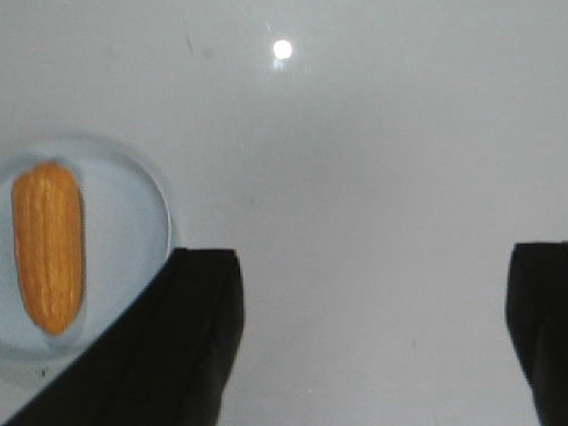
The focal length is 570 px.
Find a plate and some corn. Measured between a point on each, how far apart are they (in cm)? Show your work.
Plate: at (128, 240), depth ~ 48.0 cm
Corn: at (45, 194), depth ~ 45.0 cm
Difference across the image ~ 6.6 cm
Depth difference = 48.0 - 45.0 = 3.0 cm
Straight-line distance = sqrt(difference across the image**2 + depth difference**2) = sqrt(6.6**2 + 3.0**2) = 7.2 cm
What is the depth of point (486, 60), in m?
0.55
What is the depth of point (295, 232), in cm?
48.8
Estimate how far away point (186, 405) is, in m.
0.07
